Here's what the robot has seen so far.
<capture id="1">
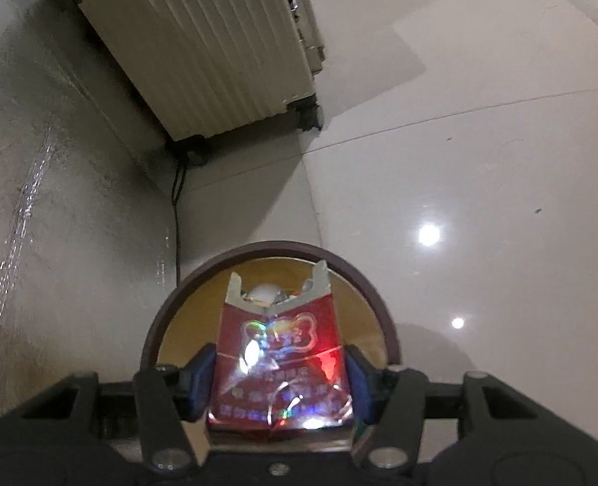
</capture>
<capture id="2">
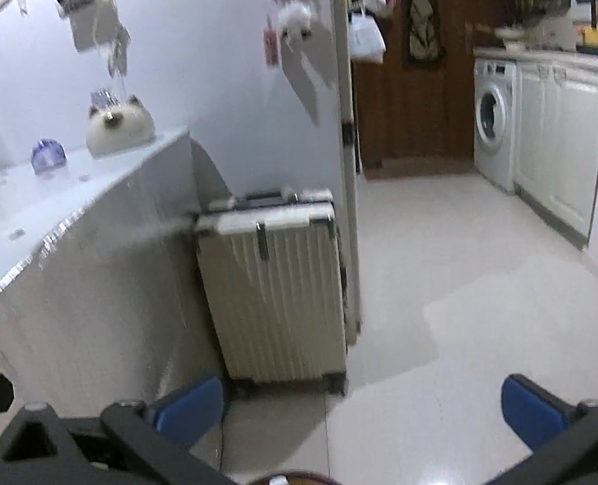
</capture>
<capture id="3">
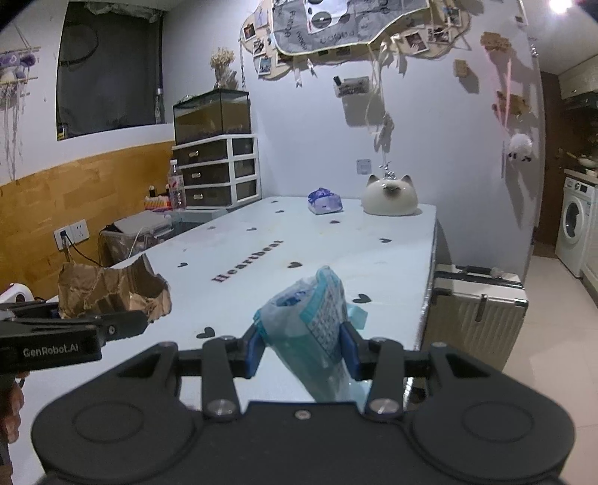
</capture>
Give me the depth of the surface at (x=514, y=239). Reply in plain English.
About 31.7 inches.
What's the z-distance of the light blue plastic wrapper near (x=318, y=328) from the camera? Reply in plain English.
The camera is 4.5 inches from the light blue plastic wrapper near (x=318, y=328).
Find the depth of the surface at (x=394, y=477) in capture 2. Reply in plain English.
The surface at (x=394, y=477) in capture 2 sits about 35.8 inches away.
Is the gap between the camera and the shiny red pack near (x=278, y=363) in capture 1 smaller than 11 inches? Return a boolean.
true
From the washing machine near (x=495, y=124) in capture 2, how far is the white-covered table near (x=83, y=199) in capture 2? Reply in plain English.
It's about 99.5 inches.
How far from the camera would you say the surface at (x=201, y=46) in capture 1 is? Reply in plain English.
The camera is 24.2 inches from the surface at (x=201, y=46) in capture 1.
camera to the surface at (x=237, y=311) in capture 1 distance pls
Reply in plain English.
Roughly 5.7 inches from the viewpoint.
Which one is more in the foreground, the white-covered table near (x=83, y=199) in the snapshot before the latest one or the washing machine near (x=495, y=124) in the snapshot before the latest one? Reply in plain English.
Pretty sure it's the white-covered table.
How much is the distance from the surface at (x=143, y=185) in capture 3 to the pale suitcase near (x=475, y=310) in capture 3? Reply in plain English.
My estimate is 60.3 inches.
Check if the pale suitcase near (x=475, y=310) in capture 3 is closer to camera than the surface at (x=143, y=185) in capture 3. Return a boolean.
true
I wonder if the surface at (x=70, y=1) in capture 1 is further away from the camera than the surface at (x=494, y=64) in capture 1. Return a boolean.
false
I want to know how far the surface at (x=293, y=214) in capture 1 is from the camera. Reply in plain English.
28.1 inches.
